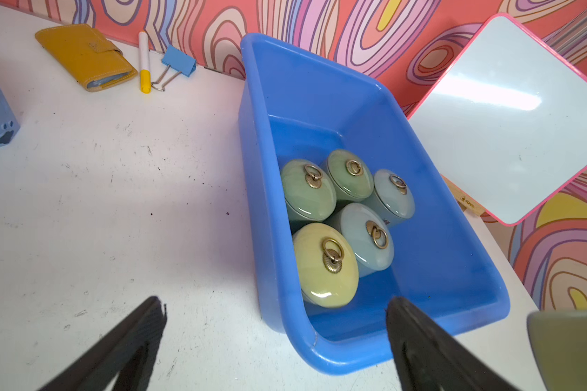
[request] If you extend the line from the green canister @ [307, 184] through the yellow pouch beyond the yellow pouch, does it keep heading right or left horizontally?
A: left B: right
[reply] A
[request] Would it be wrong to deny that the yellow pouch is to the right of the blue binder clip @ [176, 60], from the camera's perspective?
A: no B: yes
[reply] A
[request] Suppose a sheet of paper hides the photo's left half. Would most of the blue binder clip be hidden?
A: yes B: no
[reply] A
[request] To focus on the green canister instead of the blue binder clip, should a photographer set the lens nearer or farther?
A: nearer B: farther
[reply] A
